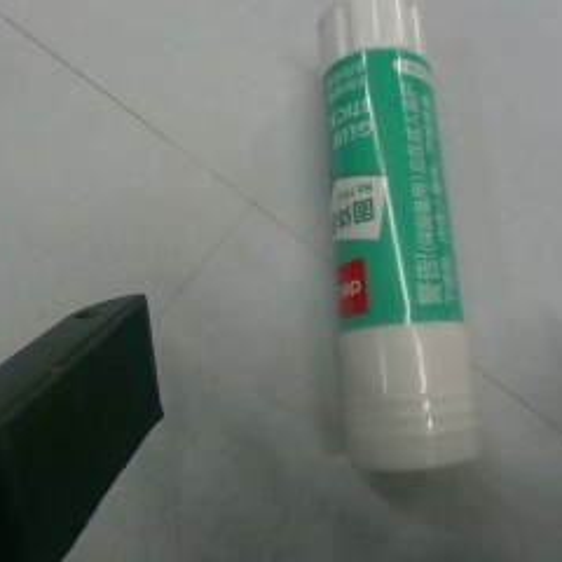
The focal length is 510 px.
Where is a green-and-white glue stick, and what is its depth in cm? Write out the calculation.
Pixel: (396, 235)
Endpoints: (336, 239), (450, 229)
Size in the image = √((450 − 336)² + (239 − 229)²) = 114 px
Physical size ≈ 2.4 cm
Distance = focal length × physical size / size in the image = 510 × 2.4 / 114 = 10.7 cm
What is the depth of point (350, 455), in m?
0.107
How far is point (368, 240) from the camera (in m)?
0.102
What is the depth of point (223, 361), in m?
0.117
